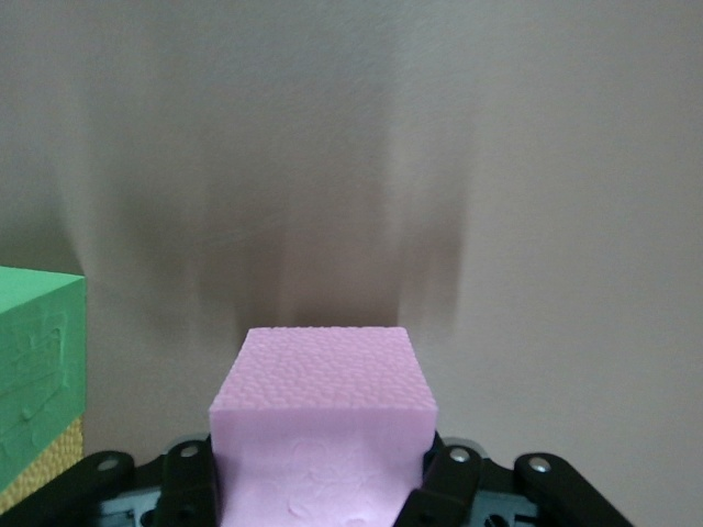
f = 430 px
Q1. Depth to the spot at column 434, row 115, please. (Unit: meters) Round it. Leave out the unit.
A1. 0.16

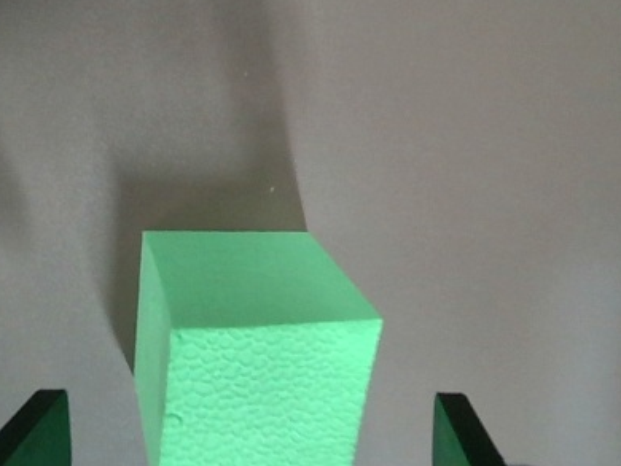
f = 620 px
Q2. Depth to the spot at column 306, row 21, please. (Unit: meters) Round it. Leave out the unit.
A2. 0.20

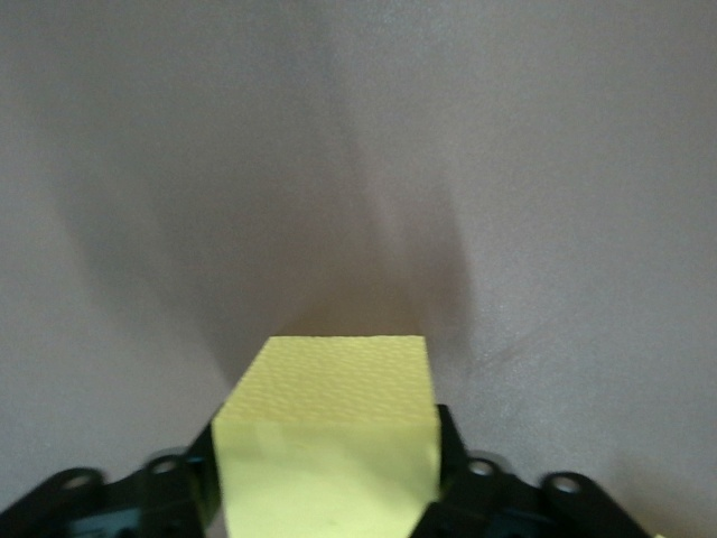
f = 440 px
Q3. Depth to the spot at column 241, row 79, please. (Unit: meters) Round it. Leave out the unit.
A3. 0.15

